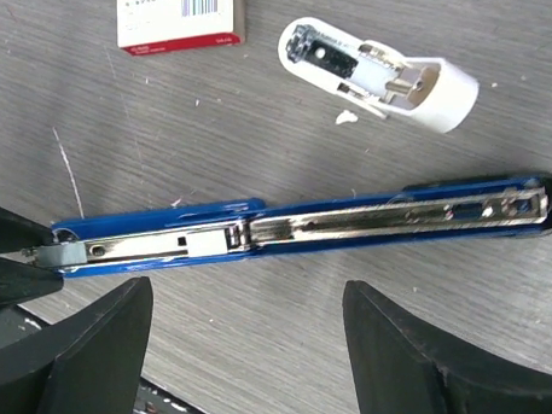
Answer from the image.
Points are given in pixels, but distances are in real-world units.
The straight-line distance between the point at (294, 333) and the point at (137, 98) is 16.2 cm.
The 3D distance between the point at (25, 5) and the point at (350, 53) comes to 20.9 cm.
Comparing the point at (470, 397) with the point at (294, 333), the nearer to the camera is the point at (470, 397).
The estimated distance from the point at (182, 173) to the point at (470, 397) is 22.6 cm.
